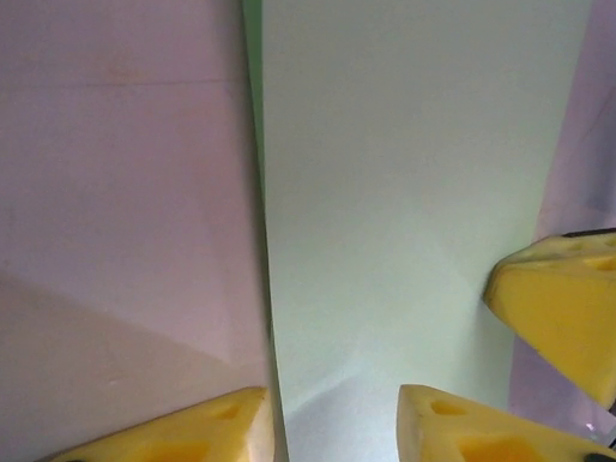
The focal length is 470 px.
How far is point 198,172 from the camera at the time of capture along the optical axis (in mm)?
69

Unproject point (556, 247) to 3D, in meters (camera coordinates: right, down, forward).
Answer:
(0.078, 0.005, 0.144)

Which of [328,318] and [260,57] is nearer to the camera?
[260,57]

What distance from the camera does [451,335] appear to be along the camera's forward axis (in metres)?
0.132

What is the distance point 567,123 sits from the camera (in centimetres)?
14.0

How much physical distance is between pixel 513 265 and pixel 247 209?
0.291ft

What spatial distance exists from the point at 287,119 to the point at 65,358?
0.155 ft

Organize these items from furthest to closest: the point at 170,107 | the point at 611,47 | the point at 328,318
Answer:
the point at 611,47 > the point at 328,318 > the point at 170,107

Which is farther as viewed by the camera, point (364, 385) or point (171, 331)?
point (364, 385)

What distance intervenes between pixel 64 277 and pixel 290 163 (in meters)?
0.037

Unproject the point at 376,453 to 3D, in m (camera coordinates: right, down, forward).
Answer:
(0.019, 0.060, 0.125)

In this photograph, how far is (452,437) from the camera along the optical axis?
6.8cm

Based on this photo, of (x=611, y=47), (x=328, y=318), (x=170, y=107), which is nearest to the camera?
(x=170, y=107)

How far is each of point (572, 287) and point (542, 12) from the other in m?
0.069

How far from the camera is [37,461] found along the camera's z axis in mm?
67

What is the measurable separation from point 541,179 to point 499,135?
1.29 inches

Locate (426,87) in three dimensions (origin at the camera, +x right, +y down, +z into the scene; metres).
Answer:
(0.024, -0.029, 0.094)

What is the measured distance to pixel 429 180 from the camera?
0.341 ft

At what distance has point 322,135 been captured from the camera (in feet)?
0.266

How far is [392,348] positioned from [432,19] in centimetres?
7.4

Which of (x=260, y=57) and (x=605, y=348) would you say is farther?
(x=605, y=348)

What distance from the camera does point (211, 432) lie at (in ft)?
0.237

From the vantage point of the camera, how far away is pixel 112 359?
0.069 meters
